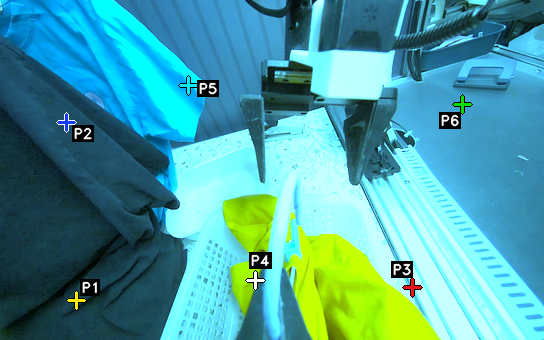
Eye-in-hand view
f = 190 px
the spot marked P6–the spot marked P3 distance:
19.0 inches.
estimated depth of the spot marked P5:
10.9 inches.
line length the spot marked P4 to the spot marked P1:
10.4 inches.
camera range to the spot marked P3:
11.0 inches.
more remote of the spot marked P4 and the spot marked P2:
The spot marked P4.
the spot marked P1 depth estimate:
11.0 inches.
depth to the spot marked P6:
19.5 inches.
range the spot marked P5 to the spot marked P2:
5.6 inches.
